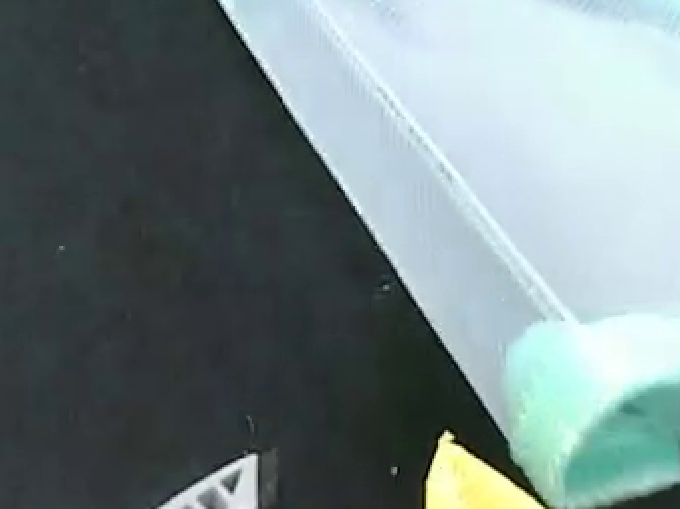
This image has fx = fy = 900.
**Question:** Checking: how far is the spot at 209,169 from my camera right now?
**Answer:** 9.5 in

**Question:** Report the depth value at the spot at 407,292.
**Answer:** 9.6 in

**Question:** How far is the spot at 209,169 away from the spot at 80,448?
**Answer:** 3.1 in

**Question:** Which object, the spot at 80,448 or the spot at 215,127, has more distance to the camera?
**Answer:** the spot at 215,127

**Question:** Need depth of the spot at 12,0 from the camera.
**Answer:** 9.6 in

